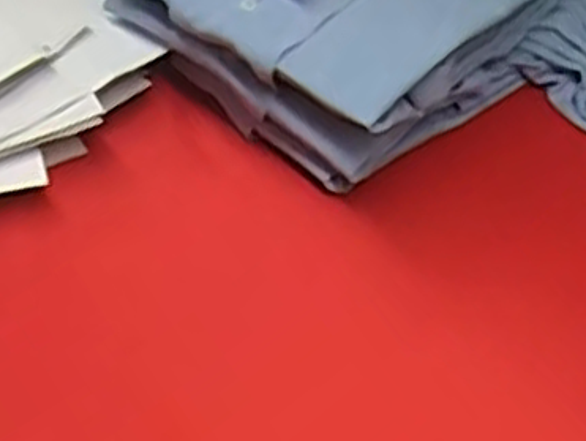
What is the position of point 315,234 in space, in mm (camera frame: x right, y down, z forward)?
(13, 8, 591)

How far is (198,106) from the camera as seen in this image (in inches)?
25.47

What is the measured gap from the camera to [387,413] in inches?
20.24

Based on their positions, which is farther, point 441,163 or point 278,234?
point 441,163

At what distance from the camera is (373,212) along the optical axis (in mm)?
619

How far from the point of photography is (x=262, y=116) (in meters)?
0.61

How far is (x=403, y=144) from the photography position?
0.64m

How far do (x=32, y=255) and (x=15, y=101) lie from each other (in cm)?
10.9

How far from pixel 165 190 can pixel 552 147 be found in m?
0.26

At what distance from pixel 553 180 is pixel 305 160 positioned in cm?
16.9

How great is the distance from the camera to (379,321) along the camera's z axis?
55.3 cm

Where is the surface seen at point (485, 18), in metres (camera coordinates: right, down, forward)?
(0.120, -0.126, 0.613)

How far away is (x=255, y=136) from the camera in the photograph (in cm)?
64.0

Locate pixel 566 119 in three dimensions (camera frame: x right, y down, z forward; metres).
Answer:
(0.189, -0.070, 0.679)

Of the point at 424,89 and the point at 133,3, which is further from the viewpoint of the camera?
the point at 133,3

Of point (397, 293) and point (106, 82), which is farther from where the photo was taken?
point (106, 82)

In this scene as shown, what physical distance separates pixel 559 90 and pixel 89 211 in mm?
333

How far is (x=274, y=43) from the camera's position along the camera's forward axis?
1.905 feet

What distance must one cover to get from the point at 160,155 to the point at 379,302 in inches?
6.41

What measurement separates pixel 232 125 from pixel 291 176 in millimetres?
53

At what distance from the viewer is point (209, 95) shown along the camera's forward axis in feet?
2.17
